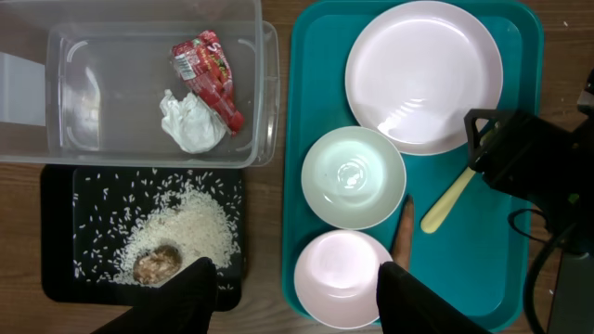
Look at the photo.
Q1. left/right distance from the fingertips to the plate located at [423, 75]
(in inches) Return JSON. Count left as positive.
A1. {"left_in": -6.3}

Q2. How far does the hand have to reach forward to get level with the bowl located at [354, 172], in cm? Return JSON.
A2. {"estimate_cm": 27.1}

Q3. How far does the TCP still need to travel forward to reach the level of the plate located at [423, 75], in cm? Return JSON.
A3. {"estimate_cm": 32.2}

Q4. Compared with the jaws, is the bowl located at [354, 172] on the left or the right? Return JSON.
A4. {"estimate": "right"}

